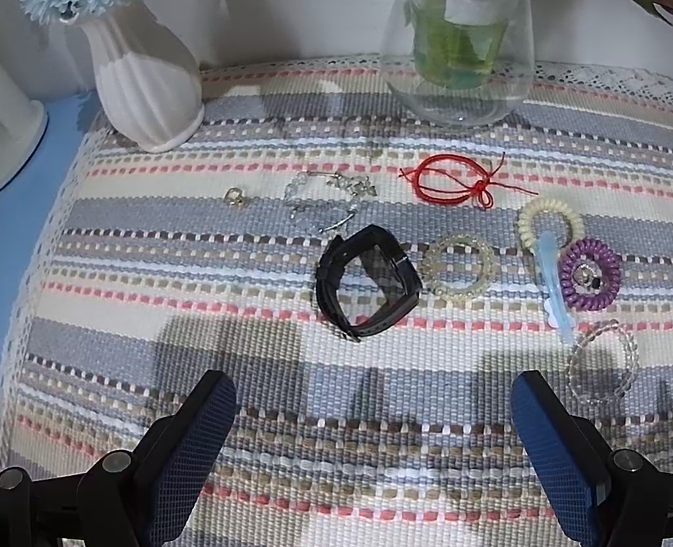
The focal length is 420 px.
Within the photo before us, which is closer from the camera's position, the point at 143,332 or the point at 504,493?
the point at 504,493

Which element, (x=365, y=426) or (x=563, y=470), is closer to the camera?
(x=563, y=470)

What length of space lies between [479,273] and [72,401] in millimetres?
329

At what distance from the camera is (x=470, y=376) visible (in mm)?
251

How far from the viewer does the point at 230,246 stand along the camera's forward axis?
12.27 inches

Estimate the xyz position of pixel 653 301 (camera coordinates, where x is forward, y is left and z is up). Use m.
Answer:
(0.249, -0.239, -0.024)

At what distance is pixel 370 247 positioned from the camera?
0.275m

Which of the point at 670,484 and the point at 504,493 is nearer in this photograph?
the point at 670,484

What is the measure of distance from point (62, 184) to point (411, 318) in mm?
387

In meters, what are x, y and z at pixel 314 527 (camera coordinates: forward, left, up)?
(0.223, 0.017, -0.157)

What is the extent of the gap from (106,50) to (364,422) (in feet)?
1.099

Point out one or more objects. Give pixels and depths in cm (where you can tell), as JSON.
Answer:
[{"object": "striped woven mat", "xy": [386, 475], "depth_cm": 23.2}, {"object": "black watch", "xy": [369, 283], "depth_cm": 28.6}, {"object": "silver chain", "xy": [329, 196]}, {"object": "pale beaded bracelet", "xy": [460, 267]}, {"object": "cream coil band", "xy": [551, 219]}, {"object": "small ring", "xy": [234, 197]}]

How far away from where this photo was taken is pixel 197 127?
0.368 meters

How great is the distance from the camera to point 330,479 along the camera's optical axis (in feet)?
0.770

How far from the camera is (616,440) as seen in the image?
0.214 metres

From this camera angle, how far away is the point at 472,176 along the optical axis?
1.030 ft

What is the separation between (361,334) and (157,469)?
19.3cm

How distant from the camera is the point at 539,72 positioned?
1.148 feet
